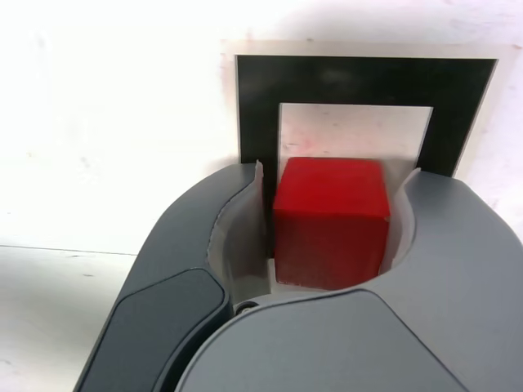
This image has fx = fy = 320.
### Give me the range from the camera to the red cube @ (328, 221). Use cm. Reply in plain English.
The red cube @ (328, 221) has a depth from the camera of 10.9 cm.

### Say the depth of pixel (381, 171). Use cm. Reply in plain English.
Pixel (381, 171) appears at a camera distance of 12.9 cm.

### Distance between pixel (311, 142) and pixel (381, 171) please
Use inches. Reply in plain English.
A string stretched from pixel (311, 142) to pixel (381, 171) would measure 1.3 in.

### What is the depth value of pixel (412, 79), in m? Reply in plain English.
The range from the camera to pixel (412, 79) is 0.123 m.

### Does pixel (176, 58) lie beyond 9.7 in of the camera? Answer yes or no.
no

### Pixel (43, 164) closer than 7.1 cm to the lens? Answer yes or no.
no

